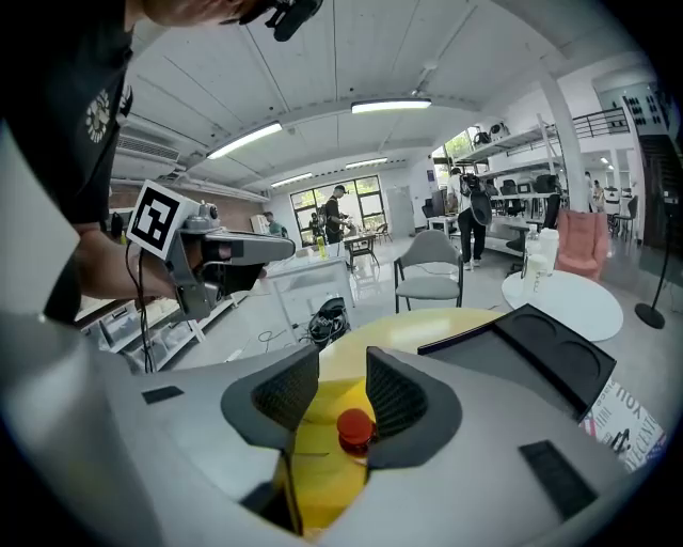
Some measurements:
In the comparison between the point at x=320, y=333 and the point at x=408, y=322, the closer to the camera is the point at x=408, y=322.
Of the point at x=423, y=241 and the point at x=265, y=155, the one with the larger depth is the point at x=265, y=155.
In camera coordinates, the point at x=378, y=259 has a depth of 3.76 m.
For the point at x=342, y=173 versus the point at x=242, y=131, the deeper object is the point at x=342, y=173.
